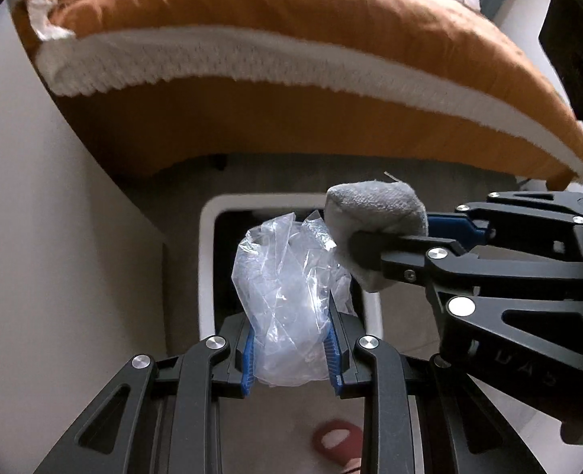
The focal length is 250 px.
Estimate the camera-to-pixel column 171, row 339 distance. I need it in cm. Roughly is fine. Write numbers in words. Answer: forty-eight centimetres
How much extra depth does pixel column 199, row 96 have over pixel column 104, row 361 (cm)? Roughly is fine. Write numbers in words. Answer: eleven centimetres
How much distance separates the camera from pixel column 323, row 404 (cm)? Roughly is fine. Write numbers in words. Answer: forty-nine centimetres
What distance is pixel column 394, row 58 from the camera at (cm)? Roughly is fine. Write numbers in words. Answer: twenty-eight centimetres
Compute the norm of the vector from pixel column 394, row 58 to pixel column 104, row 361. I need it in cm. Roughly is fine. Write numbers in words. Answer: fifty-seven centimetres
